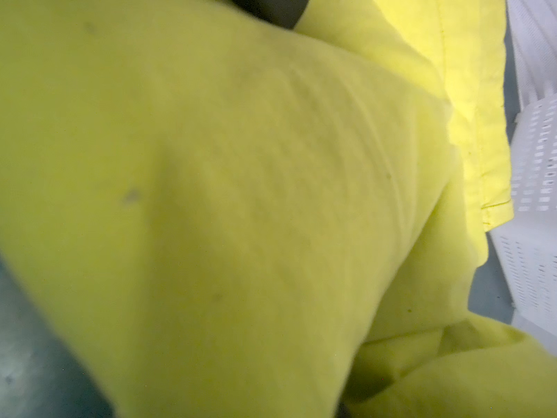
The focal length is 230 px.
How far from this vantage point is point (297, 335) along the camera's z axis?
0.060 metres

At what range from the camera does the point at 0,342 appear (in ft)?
0.210

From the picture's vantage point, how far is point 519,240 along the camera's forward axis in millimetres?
269

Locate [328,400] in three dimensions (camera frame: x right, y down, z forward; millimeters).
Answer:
(13, 47, 62)

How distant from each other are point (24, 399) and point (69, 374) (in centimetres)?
1.1

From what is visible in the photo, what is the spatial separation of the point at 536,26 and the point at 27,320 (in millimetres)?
542

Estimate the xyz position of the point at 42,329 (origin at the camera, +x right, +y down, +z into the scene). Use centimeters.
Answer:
(-7.3, 3.4, 6.9)

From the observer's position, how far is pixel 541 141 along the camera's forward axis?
0.939ft

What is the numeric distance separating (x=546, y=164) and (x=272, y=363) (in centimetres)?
37.1

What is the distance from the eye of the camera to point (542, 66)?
0.338m

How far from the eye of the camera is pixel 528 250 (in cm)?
27.2

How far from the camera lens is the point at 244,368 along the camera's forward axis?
53 mm

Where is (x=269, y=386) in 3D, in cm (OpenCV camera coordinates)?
(-0.2, 3.9, 5.5)

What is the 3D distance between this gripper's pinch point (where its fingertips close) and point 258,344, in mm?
45

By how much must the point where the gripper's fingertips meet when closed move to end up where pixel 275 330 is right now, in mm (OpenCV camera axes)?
(-2, -23, -38)

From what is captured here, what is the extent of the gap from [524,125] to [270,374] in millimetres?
440

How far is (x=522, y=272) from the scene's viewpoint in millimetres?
309

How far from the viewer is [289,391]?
0.185 ft

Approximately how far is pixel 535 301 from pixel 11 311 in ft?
1.701

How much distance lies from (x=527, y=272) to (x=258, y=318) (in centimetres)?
40.3
